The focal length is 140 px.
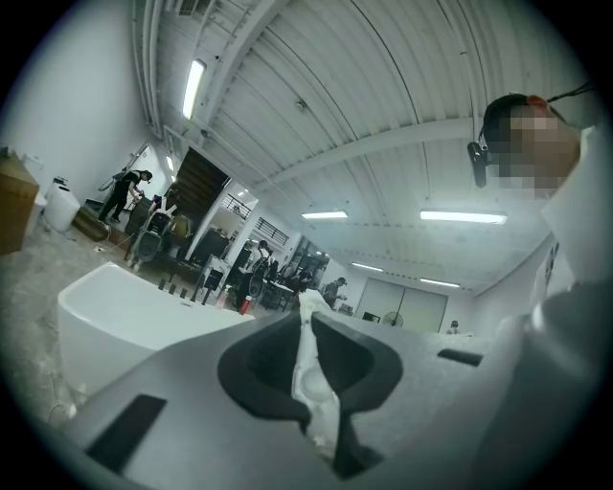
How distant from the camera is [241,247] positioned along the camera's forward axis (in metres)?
3.449

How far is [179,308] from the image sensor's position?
85.8 centimetres

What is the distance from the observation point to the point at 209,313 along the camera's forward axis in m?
1.066

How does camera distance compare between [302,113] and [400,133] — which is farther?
[302,113]

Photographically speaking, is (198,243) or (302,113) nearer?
(302,113)

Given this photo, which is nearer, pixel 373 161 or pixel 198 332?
pixel 198 332

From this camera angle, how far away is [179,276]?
253.5 centimetres

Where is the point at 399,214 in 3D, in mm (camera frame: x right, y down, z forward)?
(1735, -524, 2345)

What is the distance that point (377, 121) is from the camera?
3.812ft

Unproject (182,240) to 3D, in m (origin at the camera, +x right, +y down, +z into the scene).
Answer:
(-2.534, -0.056, 2.474)

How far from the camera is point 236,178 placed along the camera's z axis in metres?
3.233

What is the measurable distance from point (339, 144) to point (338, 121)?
32.3cm

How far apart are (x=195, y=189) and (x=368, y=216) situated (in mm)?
4555

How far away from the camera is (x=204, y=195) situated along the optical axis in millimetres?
3597

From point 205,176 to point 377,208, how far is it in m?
4.224

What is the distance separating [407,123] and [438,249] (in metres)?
2.843

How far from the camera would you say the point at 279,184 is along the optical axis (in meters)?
3.134

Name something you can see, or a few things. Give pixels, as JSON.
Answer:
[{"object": "bath mat", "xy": [312, 368]}]
